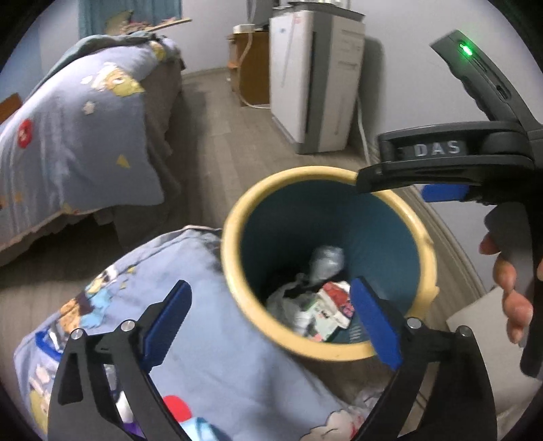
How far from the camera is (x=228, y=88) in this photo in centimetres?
151.9

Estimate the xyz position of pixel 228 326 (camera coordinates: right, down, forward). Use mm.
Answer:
(-43, 101, 187)

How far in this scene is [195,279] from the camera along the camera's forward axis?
0.711 ft

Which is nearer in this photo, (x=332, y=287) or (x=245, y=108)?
(x=332, y=287)

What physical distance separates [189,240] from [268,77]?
47.89 inches

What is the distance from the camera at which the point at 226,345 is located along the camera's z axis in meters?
0.17

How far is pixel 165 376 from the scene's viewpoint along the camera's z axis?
14.9 centimetres

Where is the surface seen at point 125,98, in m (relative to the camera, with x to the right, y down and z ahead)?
(-0.264, -0.226, 0.254)

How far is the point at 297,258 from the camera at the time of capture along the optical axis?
421mm

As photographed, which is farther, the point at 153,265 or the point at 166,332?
the point at 153,265

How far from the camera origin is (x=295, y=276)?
43.8 cm

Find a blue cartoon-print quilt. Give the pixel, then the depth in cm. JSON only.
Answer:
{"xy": [210, 356], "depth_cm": 16.5}

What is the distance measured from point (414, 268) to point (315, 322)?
21.0 centimetres

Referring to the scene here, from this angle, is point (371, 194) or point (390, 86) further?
point (390, 86)

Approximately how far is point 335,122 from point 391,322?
80.4 centimetres

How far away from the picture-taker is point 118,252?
502 millimetres

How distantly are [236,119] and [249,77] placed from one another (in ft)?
1.01

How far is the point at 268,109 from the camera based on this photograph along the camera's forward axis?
1.13 meters
